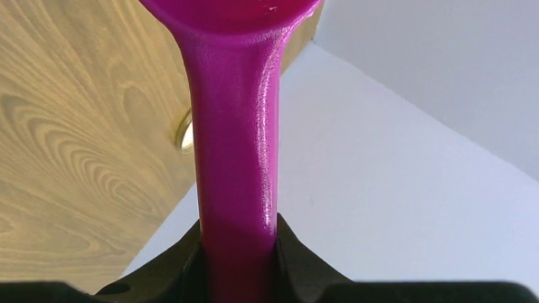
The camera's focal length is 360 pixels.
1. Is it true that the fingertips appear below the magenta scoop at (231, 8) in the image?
Yes.
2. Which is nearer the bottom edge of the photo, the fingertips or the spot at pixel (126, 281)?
The spot at pixel (126, 281) is closer to the bottom edge than the fingertips.
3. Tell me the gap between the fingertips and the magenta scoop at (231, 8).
0.089m from the fingertips.
